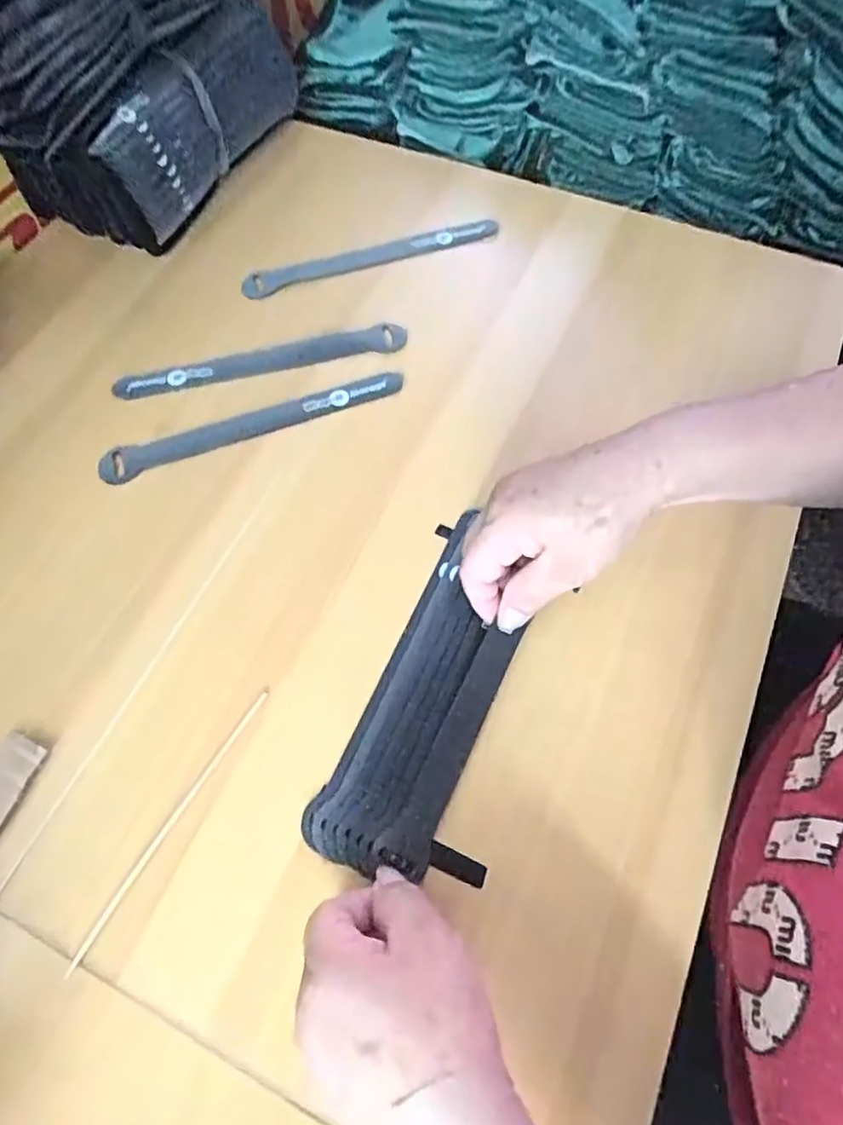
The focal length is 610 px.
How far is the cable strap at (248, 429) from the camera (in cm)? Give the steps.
Endpoints: (98, 473), (400, 374)
Actual span ≈ 20.5 cm
Apparent span = √((400 - 98)² + (473 - 374)²) = 318 px
Depth = focal length × actual span / apparent span = 610 × 20.5 / 318 = 39.3 cm
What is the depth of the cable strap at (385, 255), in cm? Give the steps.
Endpoints: (241, 290), (497, 223)
Actual span ≈ 20.0 cm
Apparent span = √((497 - 241)² + (290 - 223)²) = 265 px
Depth = focal length × actual span / apparent span = 610 × 20.0 / 265 = 46.0 cm
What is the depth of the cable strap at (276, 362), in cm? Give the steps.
Endpoints: (113, 388), (406, 335)
Actual span ≈ 20.3 cm
Apparent span = √((406 - 113)² + (388 - 335)²) = 298 px
Depth = focal length × actual span / apparent span = 610 × 20.3 / 298 = 41.6 cm
